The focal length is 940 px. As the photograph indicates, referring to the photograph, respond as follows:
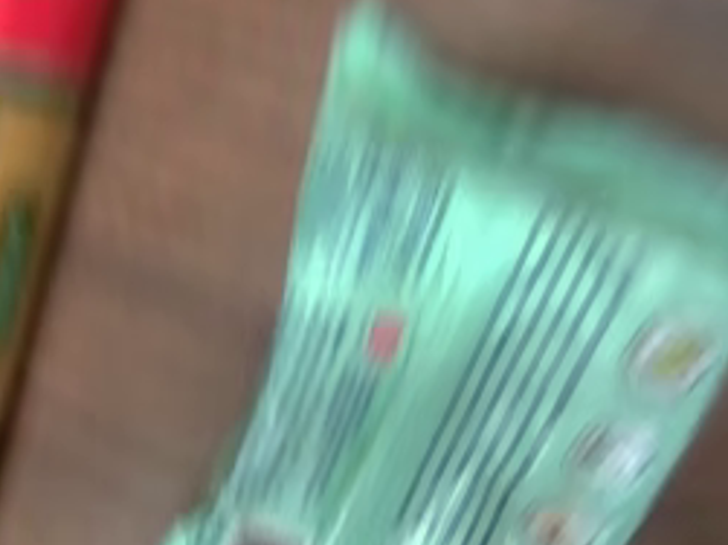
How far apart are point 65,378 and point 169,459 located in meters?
0.029

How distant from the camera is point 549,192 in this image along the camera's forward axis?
0.499 feet

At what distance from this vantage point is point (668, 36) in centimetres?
16.8

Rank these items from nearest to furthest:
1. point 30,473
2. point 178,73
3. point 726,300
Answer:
point 726,300 → point 178,73 → point 30,473

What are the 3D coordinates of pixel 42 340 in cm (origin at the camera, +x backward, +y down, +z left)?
(-19.8, 1.5, 7.0)

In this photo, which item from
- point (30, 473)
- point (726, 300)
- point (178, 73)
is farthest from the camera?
point (30, 473)

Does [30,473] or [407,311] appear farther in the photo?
[30,473]

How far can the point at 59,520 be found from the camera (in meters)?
0.204

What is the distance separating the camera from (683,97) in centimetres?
16.9

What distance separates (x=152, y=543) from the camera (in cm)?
20.1

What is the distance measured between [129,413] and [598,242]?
10.4 cm

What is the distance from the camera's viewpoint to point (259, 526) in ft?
0.572

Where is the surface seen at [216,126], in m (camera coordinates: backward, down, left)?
(-0.184, -0.029, 0.030)

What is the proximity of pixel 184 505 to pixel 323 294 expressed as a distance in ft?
0.215

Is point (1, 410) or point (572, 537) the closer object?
point (572, 537)

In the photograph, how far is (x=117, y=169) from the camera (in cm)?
18.9

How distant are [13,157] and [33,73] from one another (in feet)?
0.052

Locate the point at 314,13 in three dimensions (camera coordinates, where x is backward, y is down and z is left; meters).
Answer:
(-0.178, -0.049, 0.010)

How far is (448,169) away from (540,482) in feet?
0.178

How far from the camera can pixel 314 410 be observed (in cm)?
16.6

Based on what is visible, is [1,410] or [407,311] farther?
[1,410]

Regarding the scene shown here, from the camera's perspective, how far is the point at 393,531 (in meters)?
0.169

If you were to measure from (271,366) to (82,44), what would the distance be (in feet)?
0.231
